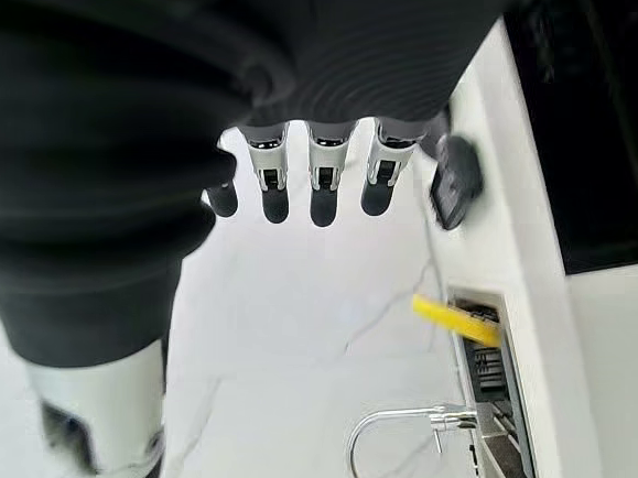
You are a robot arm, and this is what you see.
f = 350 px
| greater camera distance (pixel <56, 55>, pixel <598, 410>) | Pixel <598, 410>. |
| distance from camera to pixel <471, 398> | 684 mm. |
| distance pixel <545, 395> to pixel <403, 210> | 585 mm. |
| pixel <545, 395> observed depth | 344 mm. |
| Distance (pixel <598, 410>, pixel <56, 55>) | 499 mm. |
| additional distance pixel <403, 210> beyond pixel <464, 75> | 473 mm. |
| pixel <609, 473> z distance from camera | 361 mm. |
